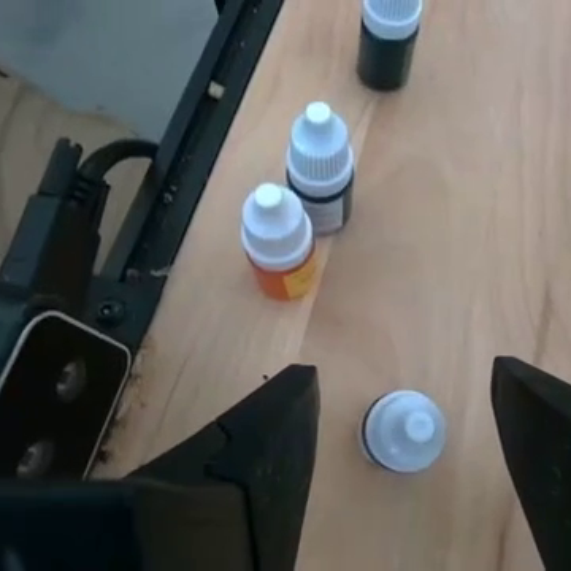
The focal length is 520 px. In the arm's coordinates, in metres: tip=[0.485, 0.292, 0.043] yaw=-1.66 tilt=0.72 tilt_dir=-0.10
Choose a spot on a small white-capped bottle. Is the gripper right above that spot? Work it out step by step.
Small white-capped bottle: pixel (321, 157)
Where the gripper would land: (394, 400)
Gap right in the image: about -0.020 m
Gap up in the image: about 0.050 m
Image right, in the arm's axes = (cos(yaw), sin(yaw)) = (cos(-1.66), sin(-1.66)) = (-0.089, -0.996)
Image up, in the arm's axes = (-sin(yaw), cos(yaw)) = (0.996, -0.089)
Move = gap right * image right + gap up * image up = -0.020 * (-0.089, -0.996) + 0.050 * (0.996, -0.089) = (0.052, 0.015) m
New position = tip + move = (0.485, 0.292) + (0.052, 0.015) = (0.537, 0.307) m
Length of the move = sqrt(0.052^2 + 0.015^2) = 0.054 m
Lined up (within 0.02 m)? 0.054 >= 0.02, so no
